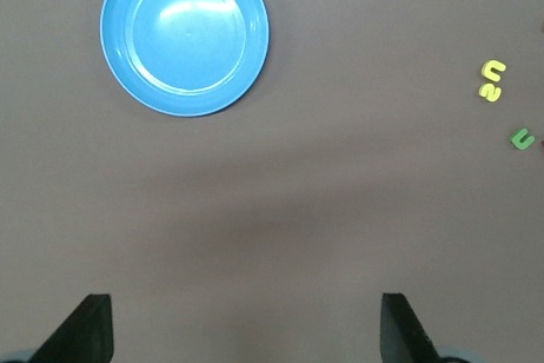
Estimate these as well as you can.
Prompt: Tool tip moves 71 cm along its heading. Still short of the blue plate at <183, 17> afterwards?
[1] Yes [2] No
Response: 2

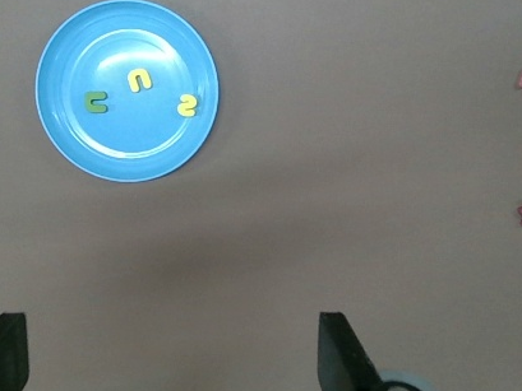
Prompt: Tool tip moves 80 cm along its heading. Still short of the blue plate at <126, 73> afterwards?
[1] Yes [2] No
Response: 2

